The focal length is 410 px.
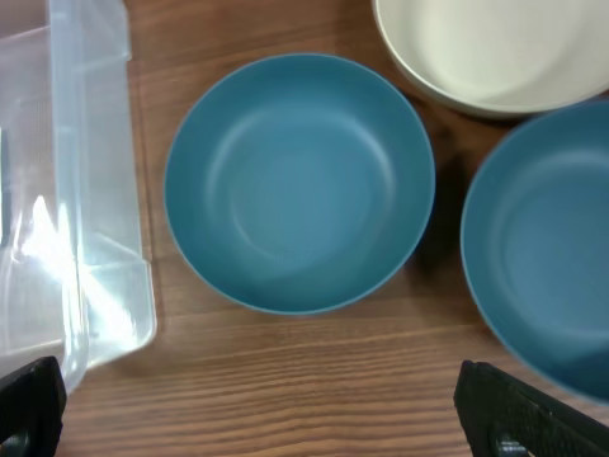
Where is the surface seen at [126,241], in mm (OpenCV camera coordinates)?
(-153, 11, 341)

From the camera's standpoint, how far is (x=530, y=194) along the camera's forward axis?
33.3 centimetres

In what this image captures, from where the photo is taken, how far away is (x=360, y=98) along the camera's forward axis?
337 mm

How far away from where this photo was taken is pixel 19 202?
373 millimetres

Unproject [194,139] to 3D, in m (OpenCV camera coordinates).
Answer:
(-0.091, -0.074, 0.333)

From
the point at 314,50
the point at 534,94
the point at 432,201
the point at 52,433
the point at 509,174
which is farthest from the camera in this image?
the point at 314,50

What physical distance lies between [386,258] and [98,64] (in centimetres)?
30.6

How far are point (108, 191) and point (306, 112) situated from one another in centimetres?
18.1

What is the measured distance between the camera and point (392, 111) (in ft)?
1.060

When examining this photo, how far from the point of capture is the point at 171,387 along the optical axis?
0.330 meters

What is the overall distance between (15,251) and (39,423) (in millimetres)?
357

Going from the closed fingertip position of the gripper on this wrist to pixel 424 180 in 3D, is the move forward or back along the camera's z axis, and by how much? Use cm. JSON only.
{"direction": "forward", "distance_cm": 21.3}

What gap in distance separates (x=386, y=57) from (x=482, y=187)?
14.9cm

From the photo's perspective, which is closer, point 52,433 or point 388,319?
point 52,433

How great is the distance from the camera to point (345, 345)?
325 mm

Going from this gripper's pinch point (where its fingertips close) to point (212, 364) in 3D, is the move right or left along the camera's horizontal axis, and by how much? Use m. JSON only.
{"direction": "left", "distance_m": 0.067}

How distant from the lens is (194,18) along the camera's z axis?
0.396 metres

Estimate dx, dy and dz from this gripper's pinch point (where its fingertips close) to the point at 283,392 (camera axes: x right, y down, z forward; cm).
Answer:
(-0.9, 9.4, 22.8)

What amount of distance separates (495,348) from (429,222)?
10.5cm

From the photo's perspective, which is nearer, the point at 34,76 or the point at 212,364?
the point at 212,364

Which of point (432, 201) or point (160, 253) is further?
point (160, 253)

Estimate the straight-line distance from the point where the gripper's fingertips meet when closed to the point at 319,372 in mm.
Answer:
242

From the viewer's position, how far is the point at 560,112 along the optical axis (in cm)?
29.7

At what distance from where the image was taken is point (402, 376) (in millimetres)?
318

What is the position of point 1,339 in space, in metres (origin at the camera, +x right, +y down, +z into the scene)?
(-0.274, 0.101, 0.349)

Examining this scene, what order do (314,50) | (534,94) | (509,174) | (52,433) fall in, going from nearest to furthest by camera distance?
(52,433), (509,174), (534,94), (314,50)

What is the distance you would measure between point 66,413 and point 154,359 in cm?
8.9
